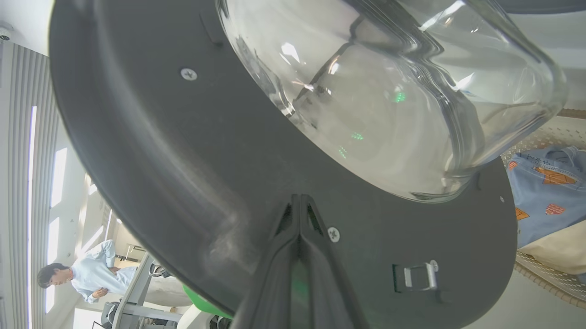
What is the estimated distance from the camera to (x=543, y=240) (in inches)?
12.93

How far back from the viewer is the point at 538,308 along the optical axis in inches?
14.28

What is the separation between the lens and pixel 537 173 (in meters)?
0.347

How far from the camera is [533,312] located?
36.2cm

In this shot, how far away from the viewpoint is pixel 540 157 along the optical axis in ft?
1.158
